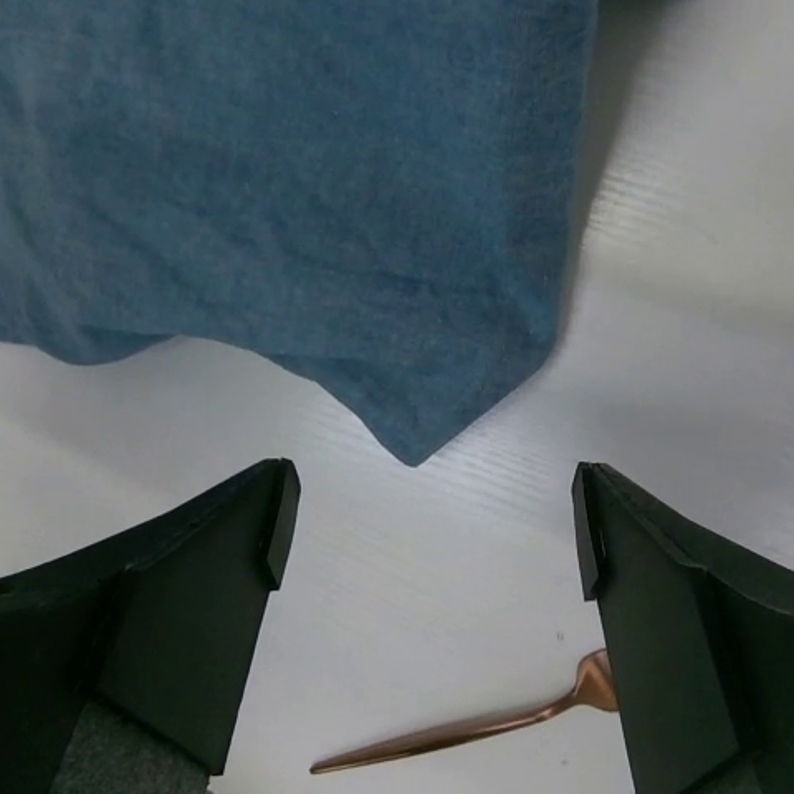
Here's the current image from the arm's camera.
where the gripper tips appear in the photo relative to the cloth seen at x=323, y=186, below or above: Below
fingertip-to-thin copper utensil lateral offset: Right 0.058 m
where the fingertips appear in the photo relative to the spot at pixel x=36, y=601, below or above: Above
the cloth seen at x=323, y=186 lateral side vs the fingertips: Left
